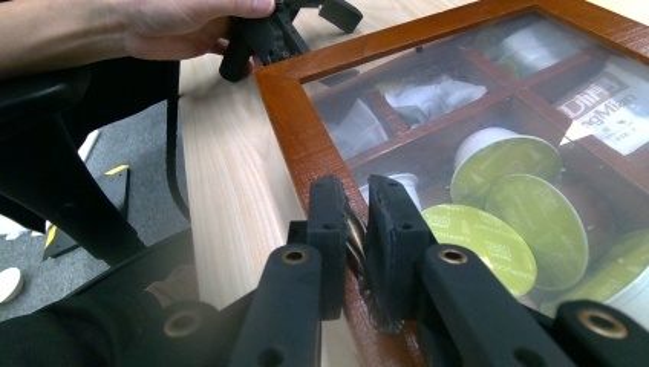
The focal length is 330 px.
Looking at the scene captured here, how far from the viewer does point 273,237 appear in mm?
231

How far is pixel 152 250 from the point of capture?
432mm

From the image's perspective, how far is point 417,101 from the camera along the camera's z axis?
190 mm

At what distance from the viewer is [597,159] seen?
0.137 meters

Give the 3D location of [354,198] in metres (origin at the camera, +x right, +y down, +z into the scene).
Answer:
(0.014, 0.007, 0.151)

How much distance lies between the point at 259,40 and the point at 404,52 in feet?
0.389

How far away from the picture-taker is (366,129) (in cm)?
18.4

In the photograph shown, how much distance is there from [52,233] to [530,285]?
171.1 centimetres

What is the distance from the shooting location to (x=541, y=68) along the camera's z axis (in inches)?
7.39

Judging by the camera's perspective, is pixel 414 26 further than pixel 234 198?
No

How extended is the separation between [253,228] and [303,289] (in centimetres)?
18.4

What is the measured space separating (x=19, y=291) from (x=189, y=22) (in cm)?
149.1

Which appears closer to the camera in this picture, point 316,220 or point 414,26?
point 316,220

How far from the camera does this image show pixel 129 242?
1.496 feet

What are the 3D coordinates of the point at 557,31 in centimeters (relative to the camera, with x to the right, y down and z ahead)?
(14.4, -9.4, 20.3)

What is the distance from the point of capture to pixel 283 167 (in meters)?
0.266

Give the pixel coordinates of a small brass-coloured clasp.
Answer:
[355,239]

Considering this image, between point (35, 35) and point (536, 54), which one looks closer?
point (536, 54)
